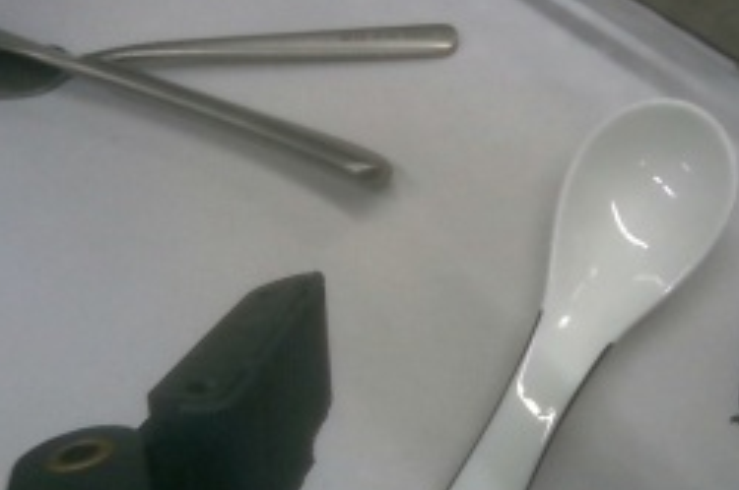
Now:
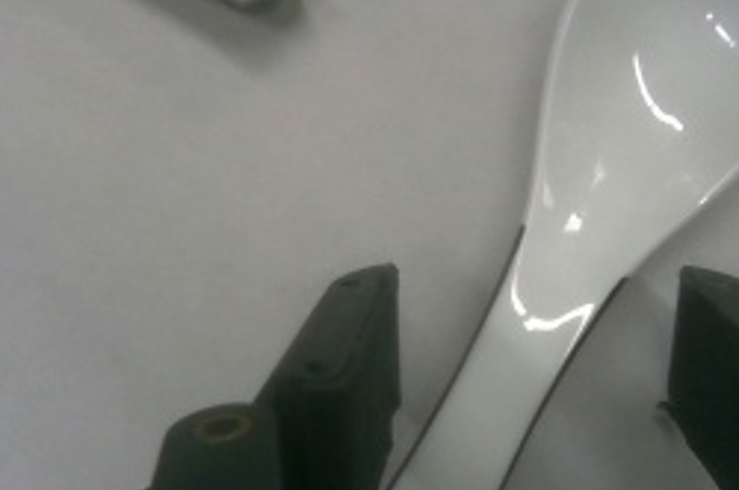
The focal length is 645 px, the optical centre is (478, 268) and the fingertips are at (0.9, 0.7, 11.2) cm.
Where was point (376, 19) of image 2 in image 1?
[442, 186]
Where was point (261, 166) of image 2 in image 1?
[359, 279]
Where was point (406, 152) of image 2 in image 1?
[459, 269]
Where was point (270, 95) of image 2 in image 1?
[367, 233]
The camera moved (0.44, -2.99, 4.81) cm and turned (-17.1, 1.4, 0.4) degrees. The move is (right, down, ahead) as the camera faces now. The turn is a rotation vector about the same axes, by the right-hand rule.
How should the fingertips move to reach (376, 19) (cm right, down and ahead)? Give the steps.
Same point in image 1: (442, 186)
Lens distortion: small
Corrected for the turn = (442, 186) rotated by (17.1, -1.4, -0.4) degrees = (421, -24)
Shift in x = 421 − 376 = 45 px
Pixels from centre = 421 − 478 = -57 px
Depth = (focal length × move right − pixels from centre × move ahead) / shift = (645 × 0.44 − (-57) × 4.81) / 45 = (283.8 − (-274.17)) / 45 = 557.97 / 45 = 12.4 cm
Right of the camera = (x − centre x) × depth / focal length = (376 − 478) × 12.4 / 645 = -2.0 cm
Down from the camera = (y − centre y) × depth / focal length = (19 − 268) × 12.4 / 645 = -4.8 cm
From the fingertips = (right, down, depth) − fingertips = (-2.0, -4.8, 12.4) − (0.9, 0.7, 11.2) = (-2.9, -5.5, 1.2) cm
Between the fingers? no
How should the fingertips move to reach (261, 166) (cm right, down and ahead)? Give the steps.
Same point in image 1: (359, 279)
Lens distortion: small
Corrected for the turn = (359, 279) rotated by (17.1, -1.4, -0.4) degrees = (337, 82)
Shift in y = 82 − 166 = -84 px
Pixels from centre = 82 − 268 = -186 px
Depth = (focal length × move down − pixels from centre × move ahead) / shift = (645 × (-2.99) − (-186) × 4.81) / (-84) = (-1928.55 − (-894.66)) / (-84) = -1033.89 / (-84) = 12.3 cm
Right of the camera = (x − centre x) × depth / focal length = (261 − 478) × 12.3 / 645 = -4.1 cm
Down from the camera = (y − centre y) × depth / focal length = (166 − 268) × 12.3 / 645 = -1.9 cm
From the fingertips = (right, down, depth) − fingertips = (-4.1, -1.9, 12.3) − (0.9, 0.7, 11.2) = (-5.0, -2.6, 1.1) cm
Between the fingers? no
